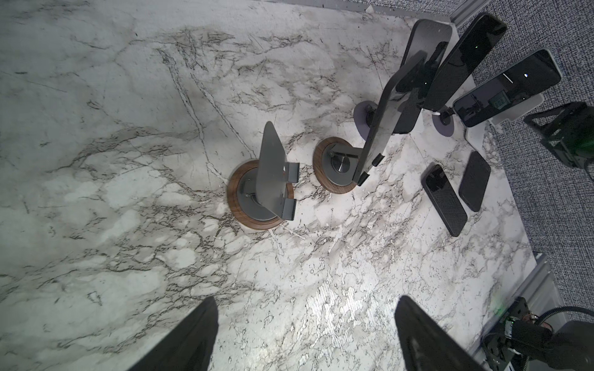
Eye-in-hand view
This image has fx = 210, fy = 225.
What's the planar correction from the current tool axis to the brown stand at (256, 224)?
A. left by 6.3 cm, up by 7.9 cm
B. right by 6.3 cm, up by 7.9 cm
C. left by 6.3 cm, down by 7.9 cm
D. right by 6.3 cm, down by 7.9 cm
C.
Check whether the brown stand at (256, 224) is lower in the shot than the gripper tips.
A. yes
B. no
B.
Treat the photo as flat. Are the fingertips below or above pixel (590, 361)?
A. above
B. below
A.
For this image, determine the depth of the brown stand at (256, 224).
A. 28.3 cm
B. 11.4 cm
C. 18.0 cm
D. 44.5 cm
A.
